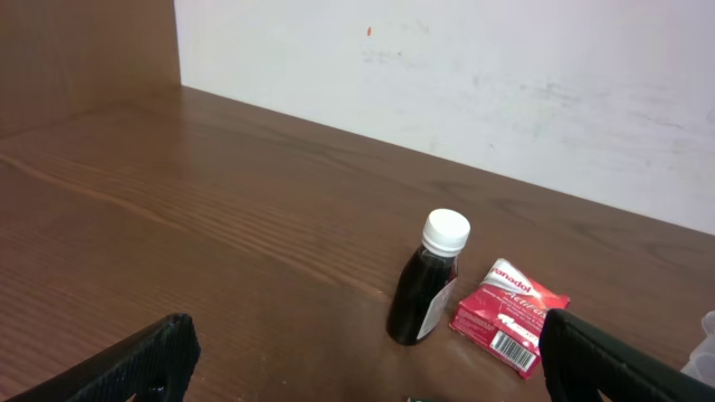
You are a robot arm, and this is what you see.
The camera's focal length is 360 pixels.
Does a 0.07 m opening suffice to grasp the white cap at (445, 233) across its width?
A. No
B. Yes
B
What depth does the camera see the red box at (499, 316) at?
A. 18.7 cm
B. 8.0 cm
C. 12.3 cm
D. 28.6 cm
D
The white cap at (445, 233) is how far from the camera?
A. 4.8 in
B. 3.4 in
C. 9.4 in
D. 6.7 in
C
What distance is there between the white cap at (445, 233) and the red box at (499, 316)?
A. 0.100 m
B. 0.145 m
A
